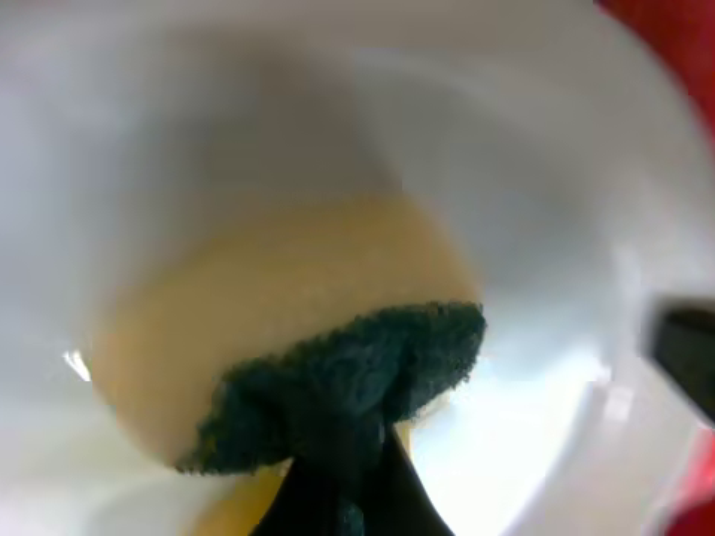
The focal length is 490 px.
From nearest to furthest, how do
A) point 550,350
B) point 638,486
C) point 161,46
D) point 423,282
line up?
point 161,46, point 423,282, point 550,350, point 638,486

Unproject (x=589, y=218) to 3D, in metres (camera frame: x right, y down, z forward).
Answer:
(0.050, -0.011, 0.104)

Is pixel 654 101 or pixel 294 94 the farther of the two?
pixel 654 101

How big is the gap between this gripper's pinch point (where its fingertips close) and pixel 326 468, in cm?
1.6

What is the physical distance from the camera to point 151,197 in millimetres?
77

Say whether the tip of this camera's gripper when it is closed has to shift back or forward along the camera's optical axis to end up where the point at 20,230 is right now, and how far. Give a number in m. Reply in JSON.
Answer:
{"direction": "back", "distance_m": 0.024}

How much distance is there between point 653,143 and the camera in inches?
4.00

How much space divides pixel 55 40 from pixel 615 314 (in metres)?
0.12

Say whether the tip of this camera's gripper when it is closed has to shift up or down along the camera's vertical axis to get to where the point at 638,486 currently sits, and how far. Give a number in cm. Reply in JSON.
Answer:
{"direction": "down", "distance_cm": 3.0}

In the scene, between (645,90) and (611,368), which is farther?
(611,368)

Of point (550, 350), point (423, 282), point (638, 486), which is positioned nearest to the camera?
point (423, 282)

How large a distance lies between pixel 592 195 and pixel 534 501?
8.8cm

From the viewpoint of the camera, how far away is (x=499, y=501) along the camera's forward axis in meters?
0.13

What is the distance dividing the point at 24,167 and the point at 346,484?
0.07m

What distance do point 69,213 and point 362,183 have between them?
0.05 m

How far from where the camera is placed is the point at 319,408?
8.0 cm

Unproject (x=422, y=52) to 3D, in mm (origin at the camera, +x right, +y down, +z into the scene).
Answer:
(10, -35, 78)

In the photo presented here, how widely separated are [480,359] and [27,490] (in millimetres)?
93

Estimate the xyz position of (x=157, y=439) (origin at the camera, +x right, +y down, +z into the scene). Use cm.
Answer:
(-3.7, 3.2, 8.9)

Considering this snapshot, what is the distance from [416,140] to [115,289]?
58 millimetres

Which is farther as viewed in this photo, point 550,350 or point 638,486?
point 638,486

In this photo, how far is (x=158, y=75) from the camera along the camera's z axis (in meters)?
0.07

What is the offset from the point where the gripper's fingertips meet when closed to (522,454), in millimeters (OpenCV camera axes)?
(45, 16, 33)

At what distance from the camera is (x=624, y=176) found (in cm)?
10.2

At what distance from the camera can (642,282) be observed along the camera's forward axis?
0.12 meters

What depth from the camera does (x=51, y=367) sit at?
0.08 metres

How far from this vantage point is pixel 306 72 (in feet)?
0.24
